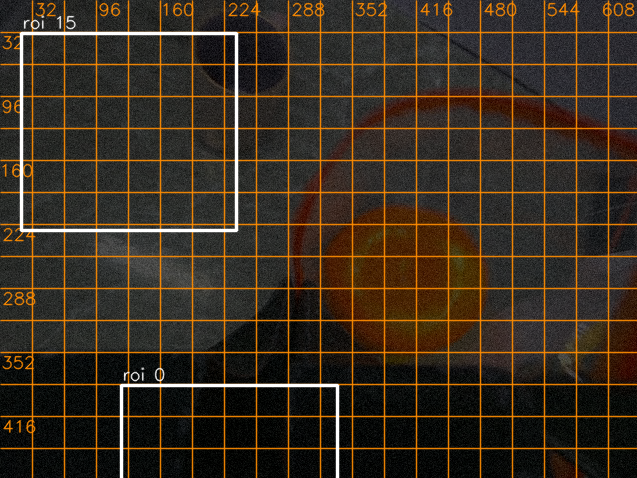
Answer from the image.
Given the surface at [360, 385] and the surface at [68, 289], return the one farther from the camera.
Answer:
the surface at [68, 289]
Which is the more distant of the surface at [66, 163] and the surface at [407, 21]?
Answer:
the surface at [407, 21]
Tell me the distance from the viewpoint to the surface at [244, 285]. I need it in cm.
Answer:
roughly 40.2 cm
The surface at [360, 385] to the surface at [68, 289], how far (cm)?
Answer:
roughly 39.5 cm
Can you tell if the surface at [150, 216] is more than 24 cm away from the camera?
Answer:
yes
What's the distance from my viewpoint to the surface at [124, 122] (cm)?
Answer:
roughly 39.9 cm
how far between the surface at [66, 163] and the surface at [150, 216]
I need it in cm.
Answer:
roughly 9.3 cm
